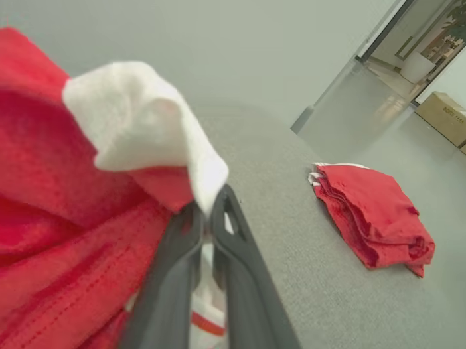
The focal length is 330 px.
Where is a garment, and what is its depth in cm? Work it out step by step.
Pixel: (373, 211)
Opposite edges: (335, 164), (420, 277)
Apparent span = sqrt((420 - 335)^2 + (277 - 164)^2) = 141 px
True span ≈ 17.0 cm
Distance = focal length * true span / apparent span = 330 * 17.0 / 141 = 39.8 cm
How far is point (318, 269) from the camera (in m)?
0.303
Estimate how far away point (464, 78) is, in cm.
297.7
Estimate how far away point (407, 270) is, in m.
0.388
